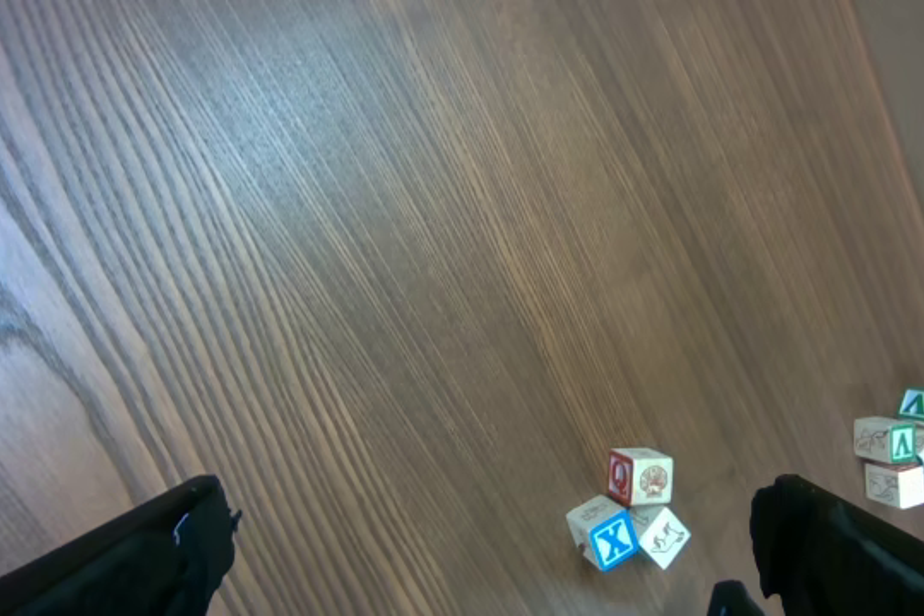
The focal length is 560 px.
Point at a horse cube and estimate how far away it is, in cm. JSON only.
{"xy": [599, 522], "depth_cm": 34.2}
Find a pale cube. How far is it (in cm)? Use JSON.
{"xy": [894, 481], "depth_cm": 43.9}
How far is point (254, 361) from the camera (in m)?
0.301
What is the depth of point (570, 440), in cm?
36.6
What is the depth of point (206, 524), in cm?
8.8
